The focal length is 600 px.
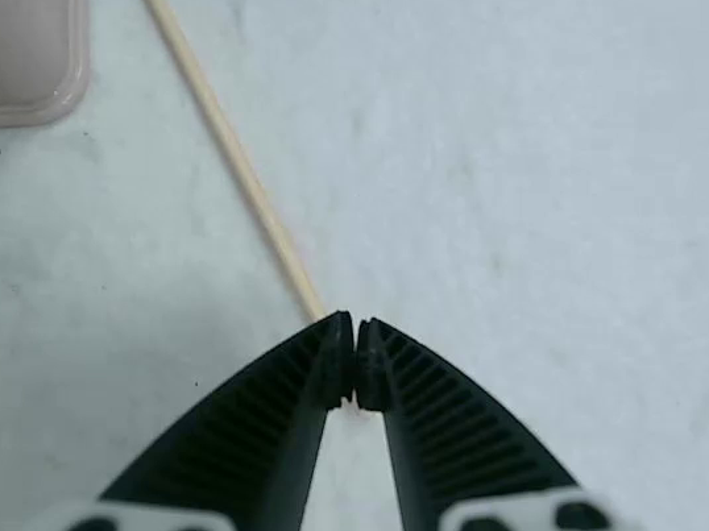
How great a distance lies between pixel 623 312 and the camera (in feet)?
0.63

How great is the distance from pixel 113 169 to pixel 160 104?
0.089ft

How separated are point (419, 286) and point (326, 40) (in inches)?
3.75

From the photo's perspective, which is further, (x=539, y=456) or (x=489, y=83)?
(x=489, y=83)

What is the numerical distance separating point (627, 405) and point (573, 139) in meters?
0.09

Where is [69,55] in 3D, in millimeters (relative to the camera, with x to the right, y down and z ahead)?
(-93, -69, 198)

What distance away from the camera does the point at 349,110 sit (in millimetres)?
208

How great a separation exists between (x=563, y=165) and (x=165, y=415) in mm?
153

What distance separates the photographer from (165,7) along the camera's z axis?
21.4 centimetres

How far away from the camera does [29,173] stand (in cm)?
20.2

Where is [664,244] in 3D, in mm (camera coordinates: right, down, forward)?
(104, -7, 197)

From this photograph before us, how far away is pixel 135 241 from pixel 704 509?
0.639 feet

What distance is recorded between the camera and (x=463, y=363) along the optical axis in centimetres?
18.9

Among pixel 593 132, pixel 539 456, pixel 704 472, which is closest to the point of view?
pixel 539 456

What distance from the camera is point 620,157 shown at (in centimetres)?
20.4

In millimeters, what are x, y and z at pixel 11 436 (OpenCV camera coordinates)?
(-102, 51, 183)

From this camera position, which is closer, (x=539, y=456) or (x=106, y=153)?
(x=539, y=456)

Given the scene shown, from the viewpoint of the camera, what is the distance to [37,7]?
176 millimetres

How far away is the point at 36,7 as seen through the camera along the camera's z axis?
17.6 centimetres

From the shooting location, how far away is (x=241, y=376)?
11.1cm

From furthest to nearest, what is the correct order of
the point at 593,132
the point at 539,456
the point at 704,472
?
1. the point at 593,132
2. the point at 704,472
3. the point at 539,456

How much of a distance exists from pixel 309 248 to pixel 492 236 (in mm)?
61
